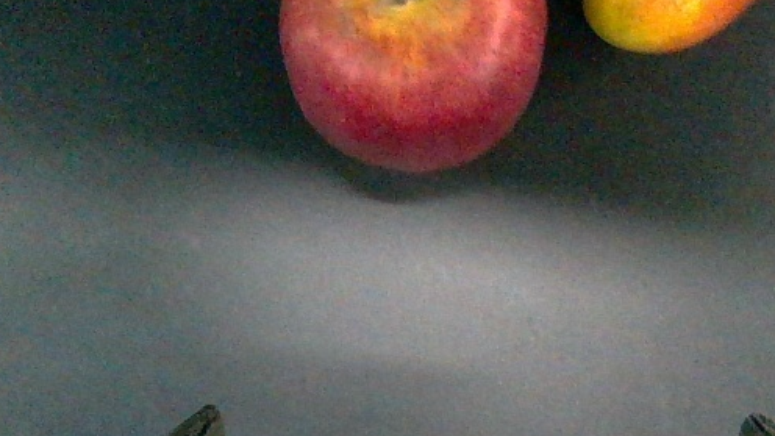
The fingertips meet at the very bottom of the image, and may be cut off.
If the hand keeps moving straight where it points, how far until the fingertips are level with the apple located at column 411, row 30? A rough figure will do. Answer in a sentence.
In the gripper's forward direction, the gap from the tips to the apple located at column 411, row 30 measures 0.09 m.
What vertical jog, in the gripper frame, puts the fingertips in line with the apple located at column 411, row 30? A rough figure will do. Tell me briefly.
Shift 0.05 m up.
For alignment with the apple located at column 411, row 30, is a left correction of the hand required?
Yes.
